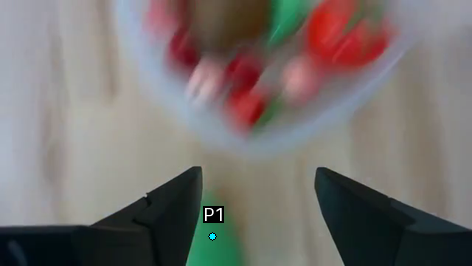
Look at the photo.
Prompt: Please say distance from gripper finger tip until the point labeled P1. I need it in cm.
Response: 13.0 cm

